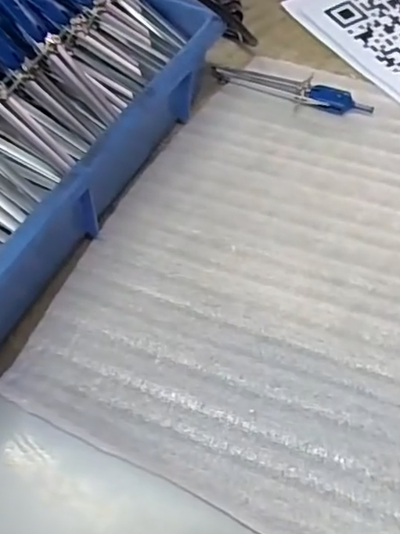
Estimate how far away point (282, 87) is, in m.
0.525
